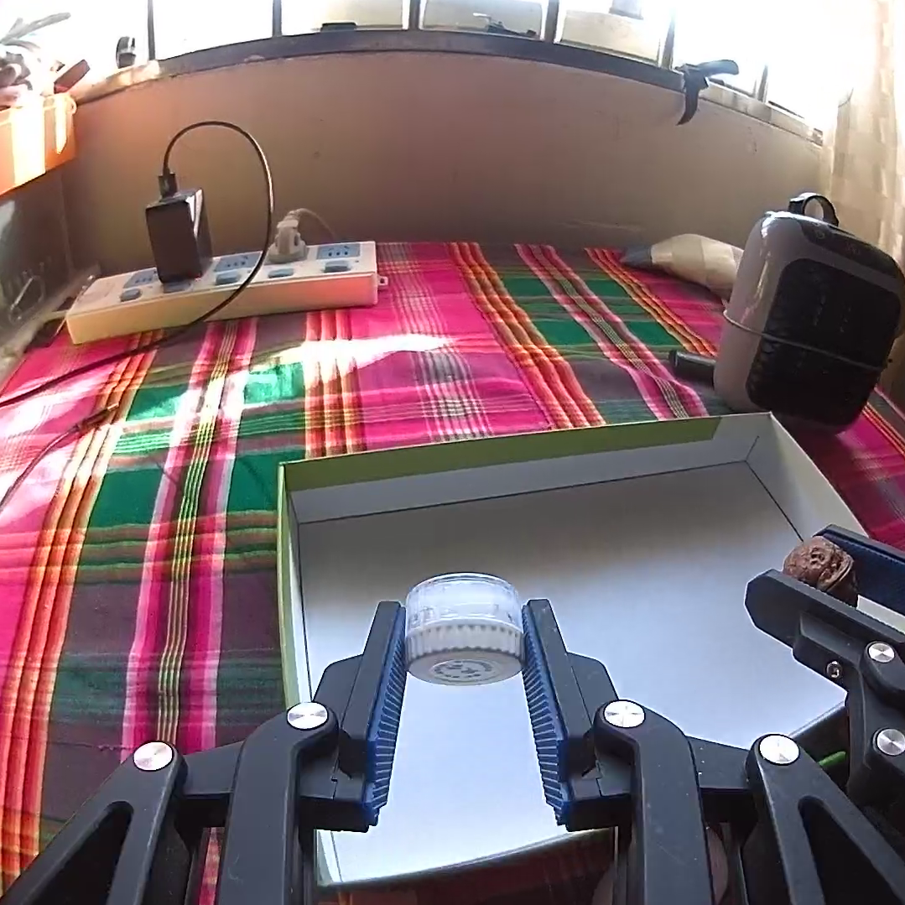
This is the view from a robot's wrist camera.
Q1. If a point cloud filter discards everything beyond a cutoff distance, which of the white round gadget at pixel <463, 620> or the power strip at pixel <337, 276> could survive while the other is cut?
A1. The white round gadget

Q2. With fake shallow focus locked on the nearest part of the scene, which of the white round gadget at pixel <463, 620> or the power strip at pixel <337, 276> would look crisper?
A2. The white round gadget

